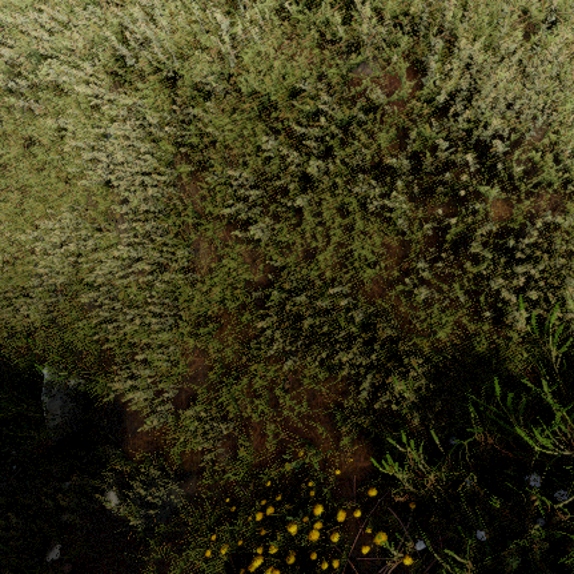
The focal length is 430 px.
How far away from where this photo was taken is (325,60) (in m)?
2.09

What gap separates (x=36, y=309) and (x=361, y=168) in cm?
256

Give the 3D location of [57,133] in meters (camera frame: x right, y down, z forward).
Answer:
(-1.38, -0.92, 2.83)

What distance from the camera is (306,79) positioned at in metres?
2.05

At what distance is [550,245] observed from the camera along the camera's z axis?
6.08 ft

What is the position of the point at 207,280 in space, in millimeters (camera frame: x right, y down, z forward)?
(-457, -29, 2578)

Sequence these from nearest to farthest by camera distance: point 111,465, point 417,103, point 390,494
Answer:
point 417,103 < point 390,494 < point 111,465

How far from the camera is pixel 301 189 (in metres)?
2.30

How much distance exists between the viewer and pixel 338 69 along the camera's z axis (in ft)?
6.77

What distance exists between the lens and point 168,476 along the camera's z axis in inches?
104

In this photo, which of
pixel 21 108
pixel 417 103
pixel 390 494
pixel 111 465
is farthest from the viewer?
pixel 21 108

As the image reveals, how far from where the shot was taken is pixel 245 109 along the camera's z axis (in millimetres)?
2180

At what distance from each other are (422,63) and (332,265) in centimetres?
105

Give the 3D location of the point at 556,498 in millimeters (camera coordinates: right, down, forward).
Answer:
(1162, 916, 1673)

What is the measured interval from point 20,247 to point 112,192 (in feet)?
3.30

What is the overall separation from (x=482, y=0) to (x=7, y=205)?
3184 mm

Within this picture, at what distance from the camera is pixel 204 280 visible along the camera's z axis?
2.55 m

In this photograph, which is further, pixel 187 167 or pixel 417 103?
pixel 187 167

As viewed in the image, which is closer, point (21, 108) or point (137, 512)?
point (137, 512)

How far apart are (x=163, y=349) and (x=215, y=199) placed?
100 cm

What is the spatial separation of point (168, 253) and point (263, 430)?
1.22m

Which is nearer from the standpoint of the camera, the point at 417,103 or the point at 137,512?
the point at 417,103

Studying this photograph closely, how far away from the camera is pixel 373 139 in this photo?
2.11 meters
